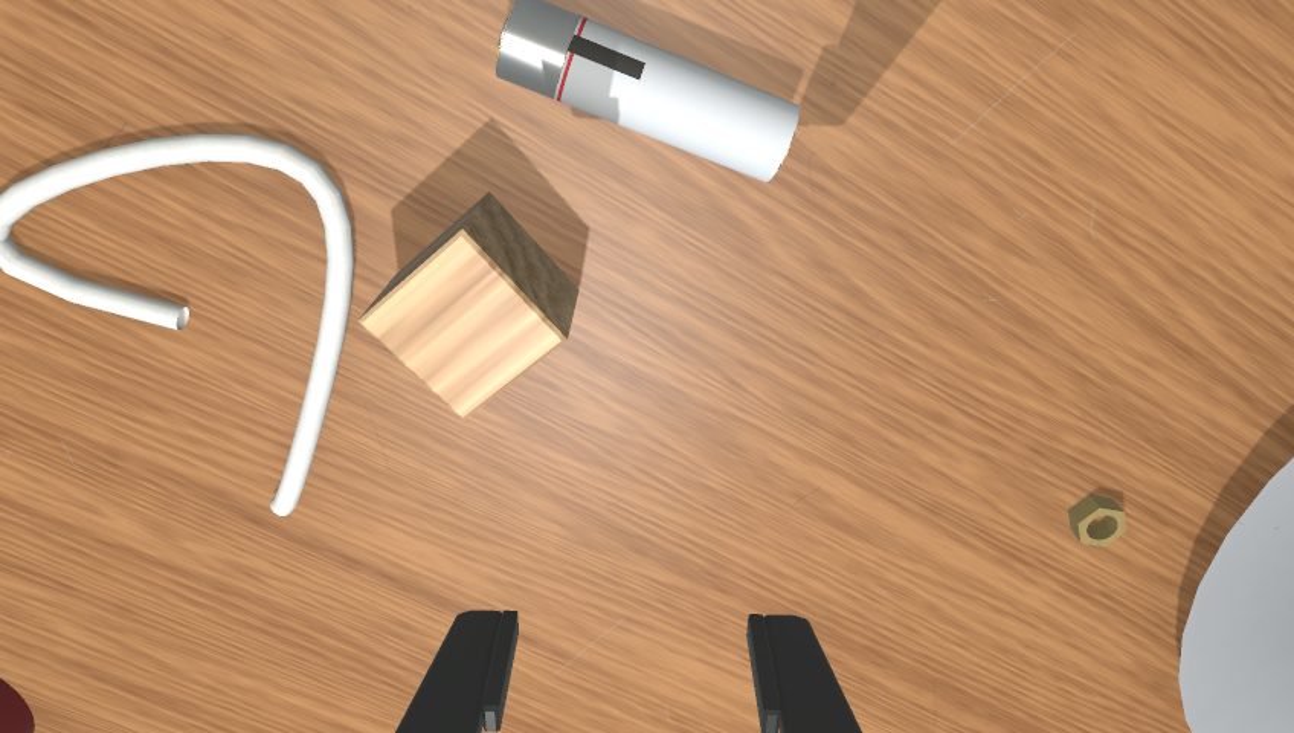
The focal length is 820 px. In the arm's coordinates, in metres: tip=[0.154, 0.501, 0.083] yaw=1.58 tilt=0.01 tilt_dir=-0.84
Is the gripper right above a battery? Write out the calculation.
Battery: pixel (646, 89)
Where the gripper would land: (642, 335)
Offset right in the image ≈ 0.000 m
Offset up in the image ≈ 0.065 m
Image right, in the arm's axes = (cos(yaw), sin(yaw)) = (cos(1.58), sin(1.58)) = (-0.009, 1.000)
Image up, in the arm's axes = (-sin(yaw), cos(yaw)) = (-1.000, -0.009)
Move = offset right · image right + offset up · image up = 0.000 · (-0.009, 1.000) + 0.065 · (-1.000, -0.009) = (-0.065, -0.001) m
Goal = tip + move = (0.154, 0.501) + (-0.065, -0.001) = (0.089, 0.500) m
Distance to move = √((-0.065)² + (-0.001)²) = 0.065 m
Lined up (within 0.02 m)? 0.065 ≥ 0.02, so no
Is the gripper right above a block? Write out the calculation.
Block: pixel (475, 309)
Where the gripper would land: (642, 335)
Offset right in the image ≈ -0.037 m
Offset up in the image ≈ 0.020 m
Image right, in the arm's axes = (cos(yaw), sin(yaw)) = (cos(1.58), sin(1.58)) = (-0.009, 1.000)
Image up, in the arm's axes = (-sin(yaw), cos(yaw)) = (-1.000, -0.009)
Move = offset right · image right + offset up · image up = -0.037 · (-0.009, 1.000) + 0.020 · (-1.000, -0.009) = (-0.020, -0.037) m
Goal = tip + move = (0.154, 0.501) + (-0.020, -0.037) = (0.134, 0.464) m
Distance to move = √((-0.020)² + (-0.037)²) = 0.042 m
Lined up (within 0.02 m)? 0.042 ≥ 0.02, so no
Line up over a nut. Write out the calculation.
Nut: pixel (1100, 529)
Where the gripper would land: (642, 335)
Offset right in the image ≈ 0.135 m
Offset up in the image ≈ -0.058 m
Image right, in the arm's axes = (cos(yaw), sin(yaw)) = (cos(1.58), sin(1.58)) = (-0.009, 1.000)
Image up, in the arm's axes = (-sin(yaw), cos(yaw)) = (-1.000, -0.009)
Move = offset right · image right + offset up · image up = 0.135 · (-0.009, 1.000) + (-0.058) · (-1.000, -0.009) = (0.057, 0.136) m
Goal = tip + move = (0.154, 0.501) + (0.057, 0.136) = (0.211, 0.637) m
Distance to move = √(0.057² + 0.136²) = 0.147 m
Already lined up (within 0.02 m)? 0.147 ≥ 0.02, so no
